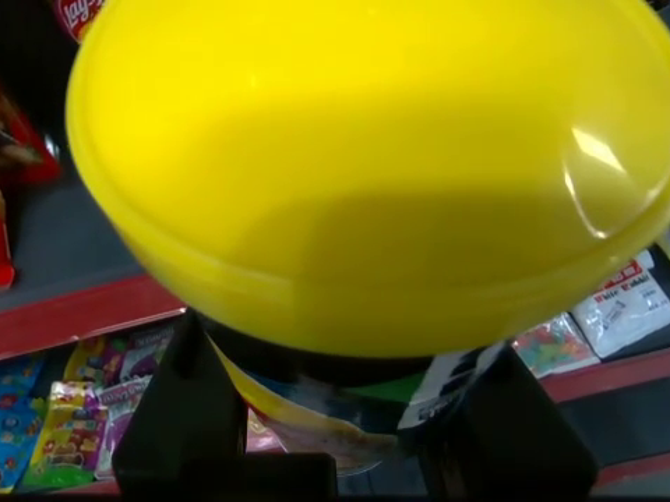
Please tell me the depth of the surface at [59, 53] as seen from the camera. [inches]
17.6 inches.
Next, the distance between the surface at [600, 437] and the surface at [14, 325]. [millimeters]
1050 millimeters.
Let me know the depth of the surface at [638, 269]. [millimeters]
692 millimeters.
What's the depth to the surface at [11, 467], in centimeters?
66.1 centimeters.
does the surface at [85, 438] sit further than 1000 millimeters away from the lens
No.
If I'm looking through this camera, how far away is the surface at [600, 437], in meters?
0.953 meters.
